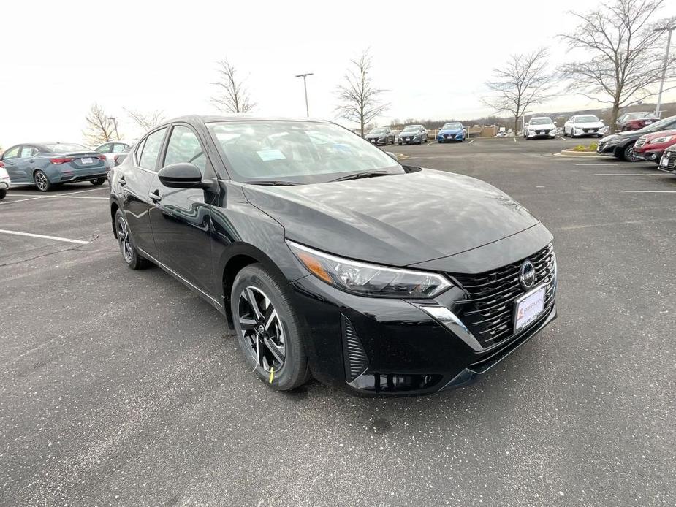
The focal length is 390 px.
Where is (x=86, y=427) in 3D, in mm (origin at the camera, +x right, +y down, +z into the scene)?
(-1334, 921, 2076)

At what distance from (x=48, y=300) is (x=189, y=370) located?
2229 mm

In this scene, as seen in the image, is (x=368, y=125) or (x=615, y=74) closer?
(x=615, y=74)

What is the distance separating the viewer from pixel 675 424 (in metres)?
1.93

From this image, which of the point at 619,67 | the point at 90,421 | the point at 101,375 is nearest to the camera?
the point at 90,421

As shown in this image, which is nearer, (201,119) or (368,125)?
(201,119)

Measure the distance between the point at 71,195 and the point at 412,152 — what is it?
17.5 m

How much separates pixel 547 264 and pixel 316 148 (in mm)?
1858

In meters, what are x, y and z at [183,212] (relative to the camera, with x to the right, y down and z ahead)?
(-1.10, -0.29, 2.80)

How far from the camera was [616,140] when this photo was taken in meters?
12.5

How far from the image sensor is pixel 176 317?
3.30m

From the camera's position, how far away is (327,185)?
2.49m

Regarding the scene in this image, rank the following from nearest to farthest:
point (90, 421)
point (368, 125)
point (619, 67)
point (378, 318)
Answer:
point (378, 318) < point (90, 421) < point (619, 67) < point (368, 125)

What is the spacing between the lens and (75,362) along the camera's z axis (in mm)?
2693

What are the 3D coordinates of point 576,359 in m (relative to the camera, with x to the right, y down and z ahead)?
(1.52, 0.67, 2.48)

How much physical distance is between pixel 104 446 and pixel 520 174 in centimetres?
1169

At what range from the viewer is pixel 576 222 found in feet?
19.0

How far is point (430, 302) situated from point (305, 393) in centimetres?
102

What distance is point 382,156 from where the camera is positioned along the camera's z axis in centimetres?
348

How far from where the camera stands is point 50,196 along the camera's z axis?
11.0 metres

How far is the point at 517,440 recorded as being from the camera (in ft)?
6.23

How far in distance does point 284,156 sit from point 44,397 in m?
2.13

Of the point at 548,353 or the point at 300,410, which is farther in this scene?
the point at 548,353
